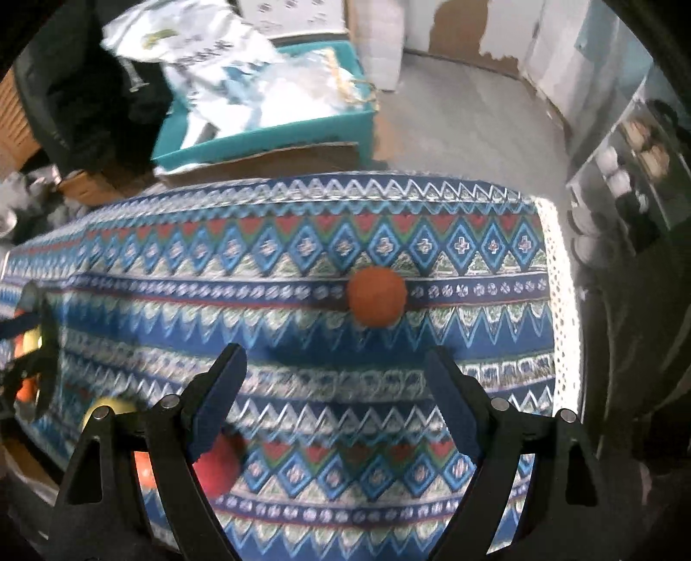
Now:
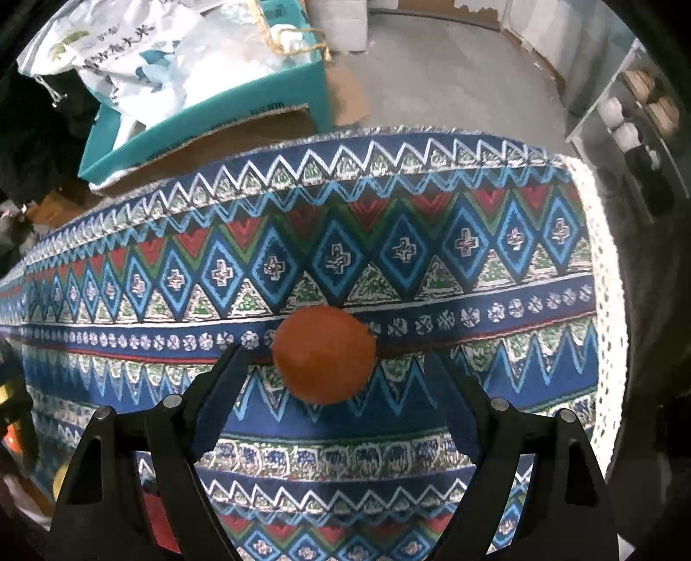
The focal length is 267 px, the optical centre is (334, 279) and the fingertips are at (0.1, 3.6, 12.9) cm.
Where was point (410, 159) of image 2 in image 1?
[432, 192]
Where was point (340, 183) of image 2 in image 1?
[390, 202]
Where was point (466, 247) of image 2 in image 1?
[461, 248]
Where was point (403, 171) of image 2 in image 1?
[427, 200]
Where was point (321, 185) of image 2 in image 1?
[379, 202]
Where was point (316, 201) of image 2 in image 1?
[375, 210]
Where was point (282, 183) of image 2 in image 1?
[354, 196]
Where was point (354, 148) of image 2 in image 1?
[399, 182]
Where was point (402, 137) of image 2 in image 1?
[428, 178]
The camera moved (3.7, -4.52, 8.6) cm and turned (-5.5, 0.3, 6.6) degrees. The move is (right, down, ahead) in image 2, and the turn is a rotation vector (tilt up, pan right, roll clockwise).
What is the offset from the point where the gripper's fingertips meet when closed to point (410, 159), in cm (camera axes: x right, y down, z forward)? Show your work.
Same point in image 1: (432, 192)
Lens distortion: too large to triangulate
Depth ≈ 13.7 cm
Right of the camera ≈ 4.4 cm
Down from the camera ≈ -6.9 cm
Offset = (right, down, depth) - fingertips = (4.4, -6.9, 13.7) - (0.1, 3.6, 12.9) = (4.3, -10.5, 0.8) cm
Between the fingers? no
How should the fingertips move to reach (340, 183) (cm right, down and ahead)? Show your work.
Same point in image 1: (390, 202)
Lens distortion: too large to triangulate
Depth ≈ 14.2 cm
Right of the camera ≈ 0.3 cm
Down from the camera ≈ -5.3 cm
Offset = (right, down, depth) - fingertips = (0.3, -5.3, 14.2) - (0.1, 3.6, 12.9) = (0.2, -8.9, 1.3) cm
Between the fingers? no
